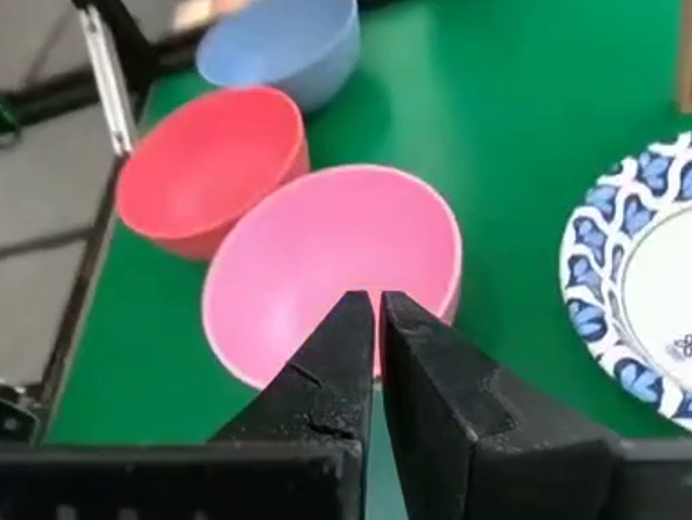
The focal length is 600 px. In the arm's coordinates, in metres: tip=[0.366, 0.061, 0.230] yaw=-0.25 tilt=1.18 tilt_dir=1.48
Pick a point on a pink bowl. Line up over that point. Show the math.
Pink bowl: pixel (355, 231)
Where the gripper would land: below the picture
Gap right in the picture ≈ -0.065 m
Gap up in the picture ≈ 0.222 m
Picture right, in the arm's axes = (cos(yaw), sin(yaw)) = (cos(-0.25), sin(-0.25)) = (0.969, -0.247)
Picture up, in the arm's axes = (-sin(yaw), cos(yaw)) = (0.247, 0.969)
Move = gap right · picture right + gap up · picture up = -0.065 · (0.969, -0.247) + 0.222 · (0.247, 0.969) = (-0.008, 0.231) m
New position = tip + move = (0.366, 0.061) + (-0.008, 0.231) = (0.358, 0.292) m
Distance to move = √((-0.008)² + 0.231²) = 0.231 m
Lined up before moving (within 0.02 m)? 0.231 ≥ 0.02, so no
